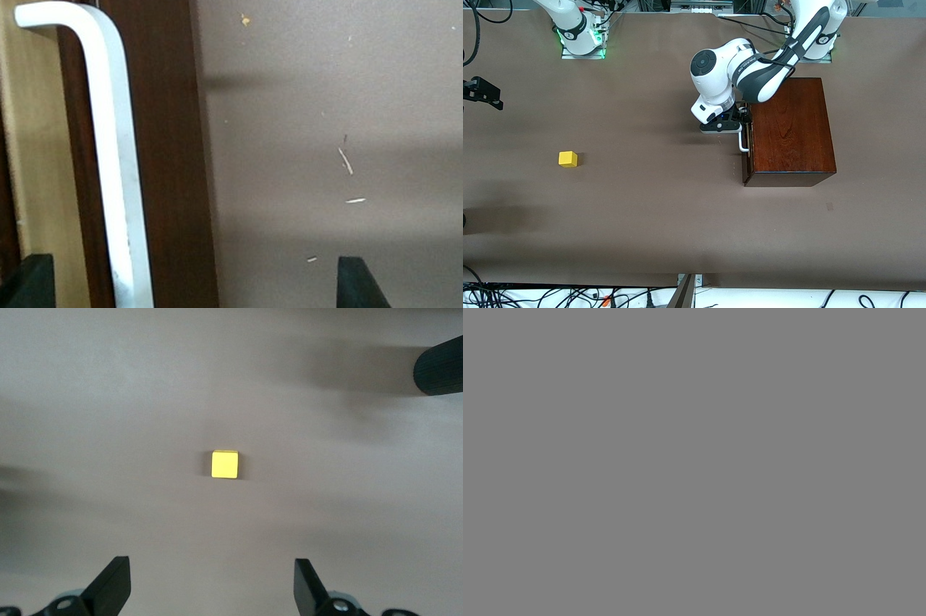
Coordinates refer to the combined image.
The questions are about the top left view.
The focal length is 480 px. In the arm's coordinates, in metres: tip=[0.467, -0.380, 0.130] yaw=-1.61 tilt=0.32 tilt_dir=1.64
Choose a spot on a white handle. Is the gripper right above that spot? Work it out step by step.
White handle: at (116, 191)
Spot straight below the gripper: (280, 160)
Gap right in the picture ≈ -0.018 m
Gap up in the picture ≈ 0.032 m (measured parallel to the ground, though from here the point appears below the landing spot)
Picture right, in the arm's axes = (cos(yaw), sin(yaw)) = (cos(-1.61), sin(-1.61)) = (-0.039, -0.999)
Picture up, in the arm's axes = (-sin(yaw), cos(yaw)) = (0.999, -0.039)
Move = gap right · picture right + gap up · picture up = -0.018 · (-0.039, -0.999) + 0.032 · (0.999, -0.039) = (0.033, 0.017) m
New position = tip + move = (0.467, -0.380) + (0.033, 0.017) = (0.500, -0.363) m
Length of the move = √(0.033² + 0.017²) = 0.037 m
Lined up (within 0.02 m)? 0.037 ≥ 0.02, so no
